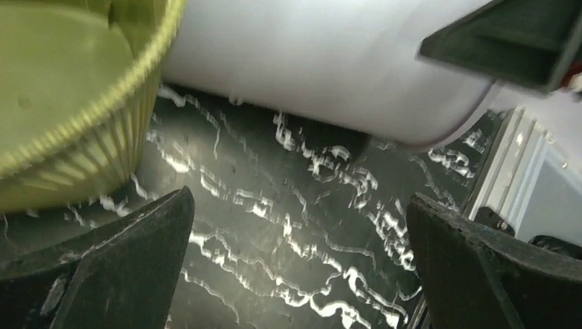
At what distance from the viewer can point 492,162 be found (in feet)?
1.781

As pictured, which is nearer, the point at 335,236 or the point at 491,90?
the point at 491,90

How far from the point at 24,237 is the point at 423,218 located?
35.2 centimetres

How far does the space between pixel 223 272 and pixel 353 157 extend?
0.208m

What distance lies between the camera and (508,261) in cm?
7.7

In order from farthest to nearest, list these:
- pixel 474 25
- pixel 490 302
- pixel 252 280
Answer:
pixel 252 280 > pixel 474 25 > pixel 490 302

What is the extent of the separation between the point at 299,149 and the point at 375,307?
212 mm

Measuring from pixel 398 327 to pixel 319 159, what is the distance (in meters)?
0.228

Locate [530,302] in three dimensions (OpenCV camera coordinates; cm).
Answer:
(4.5, 2.6, 6.7)

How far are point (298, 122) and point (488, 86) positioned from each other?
0.214 m

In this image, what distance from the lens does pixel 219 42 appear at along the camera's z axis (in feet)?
0.912

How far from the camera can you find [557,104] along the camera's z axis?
1.753 feet

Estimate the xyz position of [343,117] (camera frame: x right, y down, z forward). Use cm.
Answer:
(5.0, -4.5, 33.8)

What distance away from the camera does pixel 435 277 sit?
11.6 centimetres

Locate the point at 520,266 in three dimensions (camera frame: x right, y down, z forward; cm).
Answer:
(4.8, 2.1, 7.3)

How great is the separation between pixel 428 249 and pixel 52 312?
0.105 m

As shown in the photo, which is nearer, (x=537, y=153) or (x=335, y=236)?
(x=335, y=236)

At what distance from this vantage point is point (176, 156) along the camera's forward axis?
38.4 centimetres

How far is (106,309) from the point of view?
0.290 ft

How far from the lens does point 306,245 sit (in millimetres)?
417

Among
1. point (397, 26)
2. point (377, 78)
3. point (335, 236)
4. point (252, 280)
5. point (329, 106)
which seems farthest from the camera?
point (335, 236)

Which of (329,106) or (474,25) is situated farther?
(329,106)

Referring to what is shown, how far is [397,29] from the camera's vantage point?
26.5 centimetres
